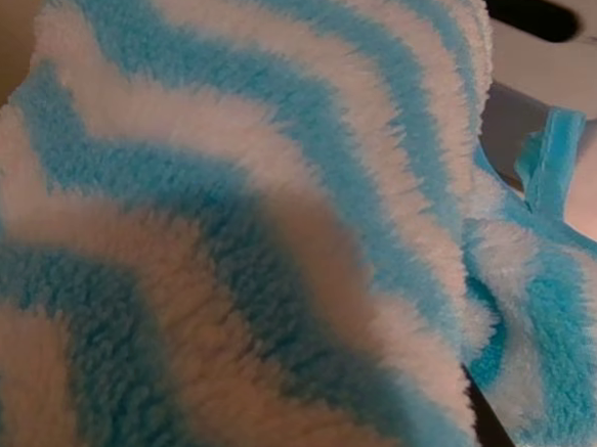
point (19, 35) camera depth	21.9 cm
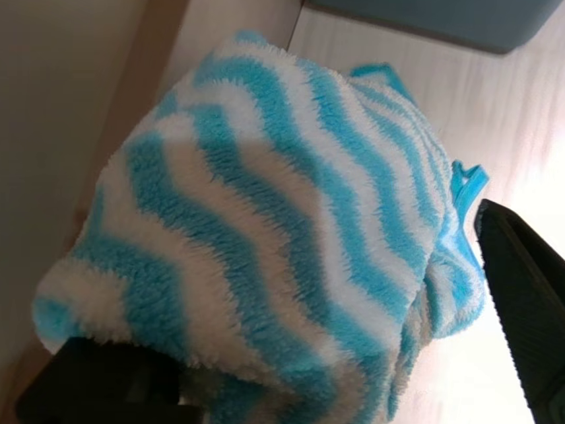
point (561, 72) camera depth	29.3 cm
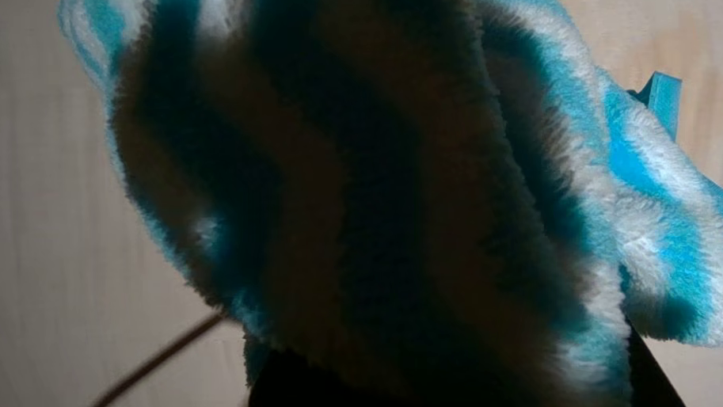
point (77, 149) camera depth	25.6 cm
